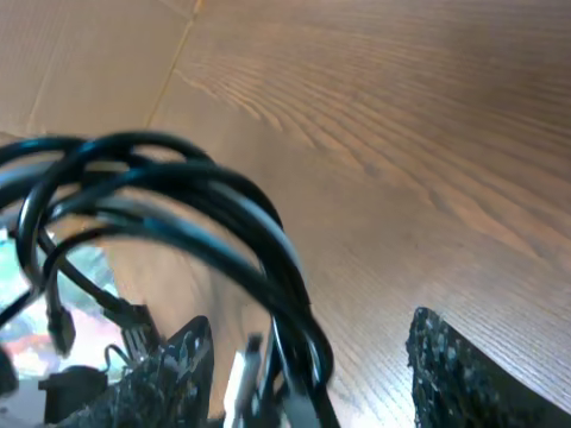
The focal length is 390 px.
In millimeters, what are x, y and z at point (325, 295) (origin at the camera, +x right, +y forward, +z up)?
(41, 388, -82)

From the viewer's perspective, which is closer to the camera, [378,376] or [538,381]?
[538,381]

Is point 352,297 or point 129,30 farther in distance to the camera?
point 129,30

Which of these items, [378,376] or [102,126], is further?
[102,126]

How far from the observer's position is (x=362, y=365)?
0.336 m

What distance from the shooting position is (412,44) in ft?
1.248

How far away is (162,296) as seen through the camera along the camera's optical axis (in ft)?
2.149

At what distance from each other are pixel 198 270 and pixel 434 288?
0.380 m

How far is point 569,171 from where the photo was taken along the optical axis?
251mm

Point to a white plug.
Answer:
[242, 379]

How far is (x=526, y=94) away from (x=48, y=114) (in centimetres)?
87.2

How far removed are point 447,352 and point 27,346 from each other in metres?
1.237

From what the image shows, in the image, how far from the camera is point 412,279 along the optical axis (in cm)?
32.0

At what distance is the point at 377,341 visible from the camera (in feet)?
1.084

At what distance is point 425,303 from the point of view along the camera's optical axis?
12.03 inches

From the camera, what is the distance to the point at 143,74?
0.871 metres

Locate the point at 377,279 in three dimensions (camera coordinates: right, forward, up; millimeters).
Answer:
(83, 345, -60)

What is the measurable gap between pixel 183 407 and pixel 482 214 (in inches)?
10.89
